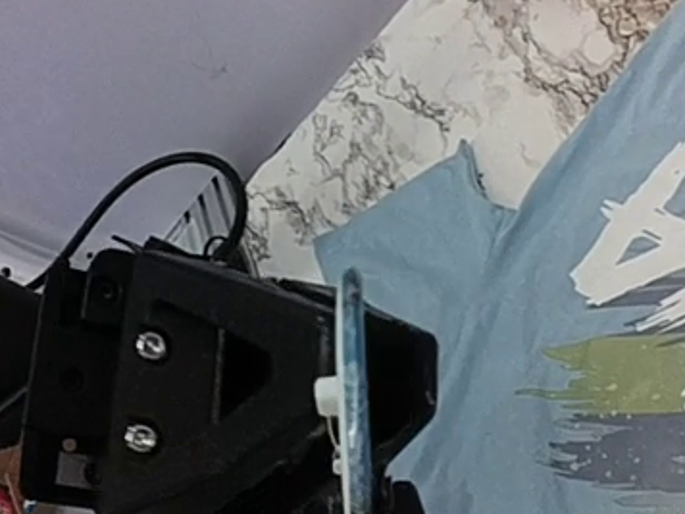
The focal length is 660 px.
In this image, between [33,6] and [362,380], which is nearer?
[362,380]

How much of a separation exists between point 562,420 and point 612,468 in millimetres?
44

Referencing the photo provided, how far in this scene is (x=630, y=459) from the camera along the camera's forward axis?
32.8 centimetres

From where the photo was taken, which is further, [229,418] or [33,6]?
[33,6]

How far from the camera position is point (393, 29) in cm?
63.9

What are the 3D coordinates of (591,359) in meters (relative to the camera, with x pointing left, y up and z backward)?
(-0.146, -0.062, -0.369)

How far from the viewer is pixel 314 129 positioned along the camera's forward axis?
673 mm

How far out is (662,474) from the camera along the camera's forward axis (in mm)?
311

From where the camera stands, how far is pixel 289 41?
701 mm

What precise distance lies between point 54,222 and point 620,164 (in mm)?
638

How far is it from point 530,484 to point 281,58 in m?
0.525

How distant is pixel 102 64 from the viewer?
647mm

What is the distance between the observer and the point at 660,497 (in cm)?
30.7

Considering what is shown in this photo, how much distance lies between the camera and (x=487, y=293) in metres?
0.439

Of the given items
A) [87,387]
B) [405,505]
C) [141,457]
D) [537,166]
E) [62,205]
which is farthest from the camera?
[62,205]

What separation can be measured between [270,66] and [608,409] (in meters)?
0.525

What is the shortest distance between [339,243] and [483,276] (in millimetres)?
162

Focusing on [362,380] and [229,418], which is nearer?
[362,380]

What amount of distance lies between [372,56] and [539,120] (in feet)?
0.789

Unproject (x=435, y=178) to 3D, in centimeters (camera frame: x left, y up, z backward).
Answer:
(-7.4, 6.2, -51.7)

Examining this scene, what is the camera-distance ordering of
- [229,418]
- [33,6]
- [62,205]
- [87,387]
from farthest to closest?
[62,205] > [33,6] > [87,387] > [229,418]

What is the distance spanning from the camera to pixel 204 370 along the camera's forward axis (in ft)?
0.479

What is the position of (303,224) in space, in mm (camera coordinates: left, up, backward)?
(37, 31, -627)
